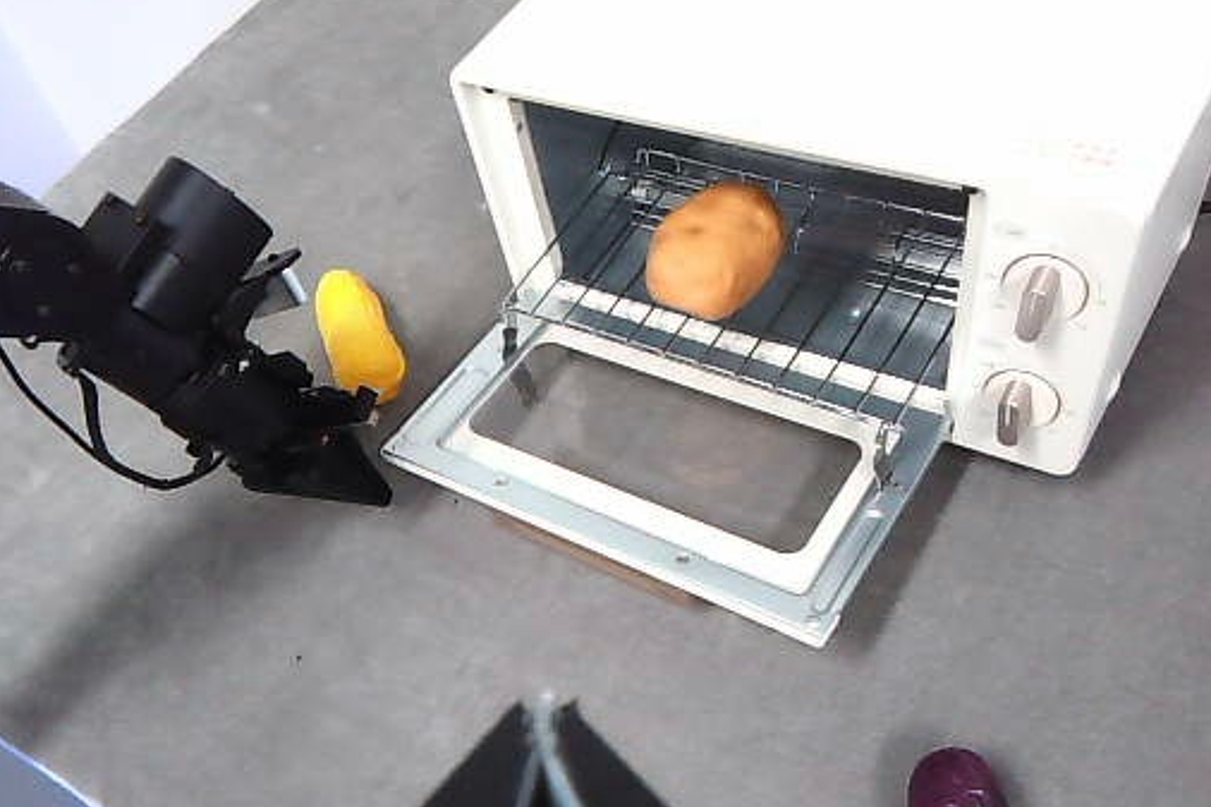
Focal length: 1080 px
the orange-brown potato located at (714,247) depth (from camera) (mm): 580
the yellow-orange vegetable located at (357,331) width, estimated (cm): 5
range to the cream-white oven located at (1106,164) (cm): 46
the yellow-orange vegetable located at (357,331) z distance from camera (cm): 74
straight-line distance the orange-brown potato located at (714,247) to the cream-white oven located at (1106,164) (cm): 19
